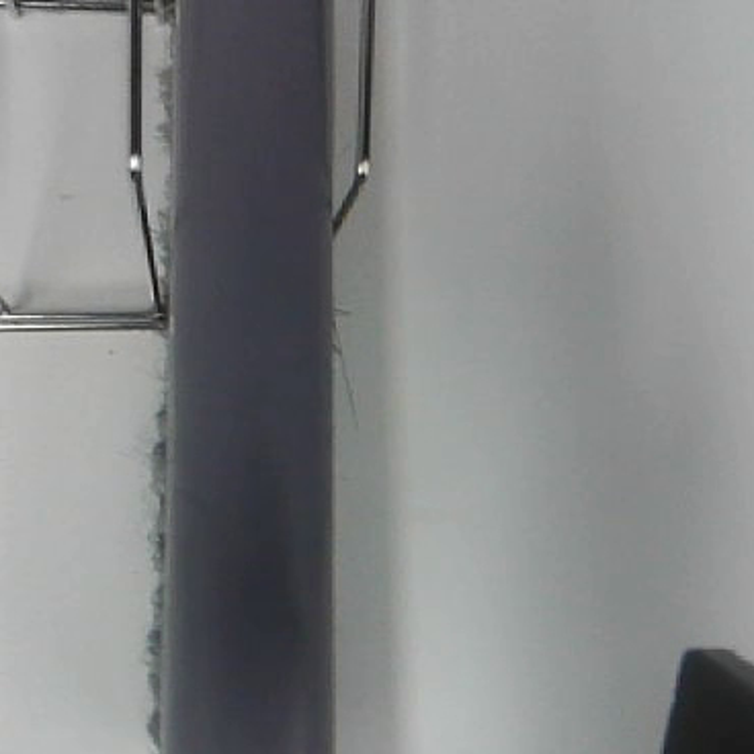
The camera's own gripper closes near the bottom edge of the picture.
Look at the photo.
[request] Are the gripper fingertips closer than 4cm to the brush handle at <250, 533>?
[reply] nope
